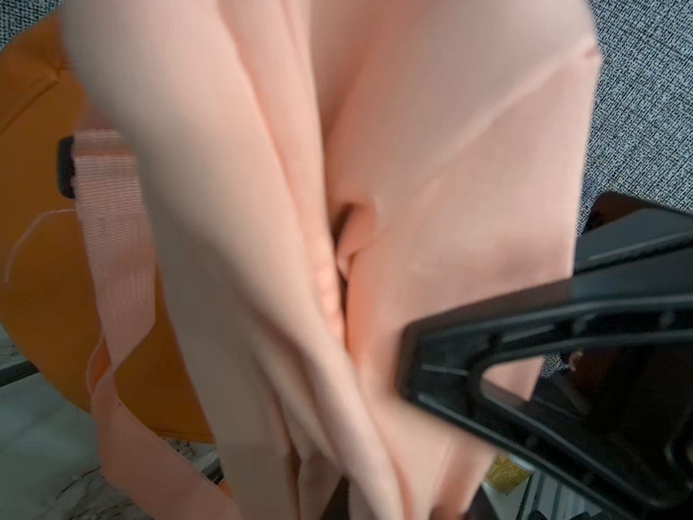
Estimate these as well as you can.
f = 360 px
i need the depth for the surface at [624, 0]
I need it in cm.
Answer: 46 centimetres.
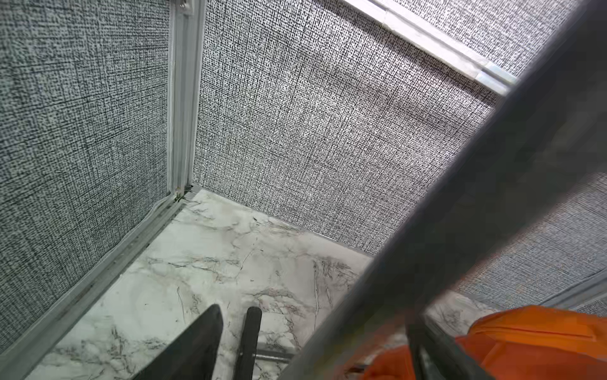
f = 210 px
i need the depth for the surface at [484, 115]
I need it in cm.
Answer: 43 centimetres.
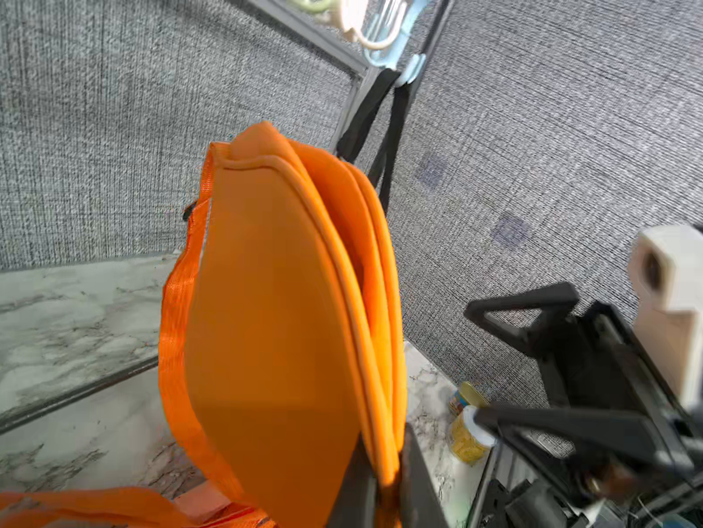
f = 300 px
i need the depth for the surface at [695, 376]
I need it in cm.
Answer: 13 centimetres.
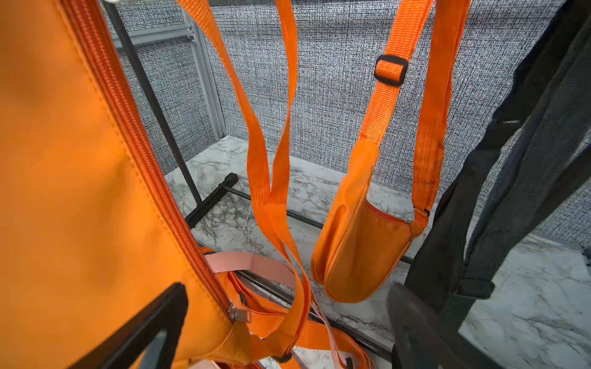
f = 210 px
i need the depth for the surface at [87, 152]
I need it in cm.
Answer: 11 centimetres.
